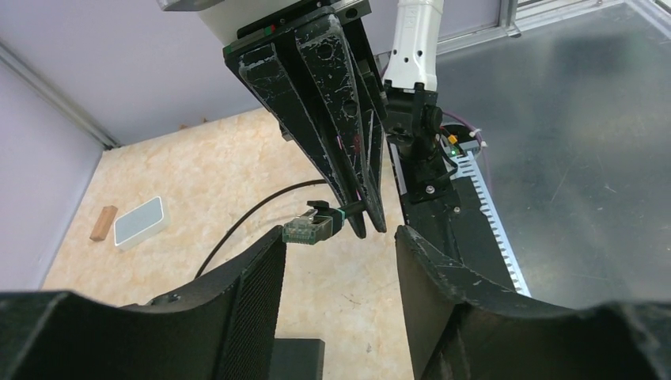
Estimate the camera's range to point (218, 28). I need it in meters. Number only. 0.163
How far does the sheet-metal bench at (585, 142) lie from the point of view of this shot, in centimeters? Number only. 52.1
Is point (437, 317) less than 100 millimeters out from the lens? Yes
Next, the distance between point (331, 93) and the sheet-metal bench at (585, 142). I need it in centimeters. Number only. 51.6
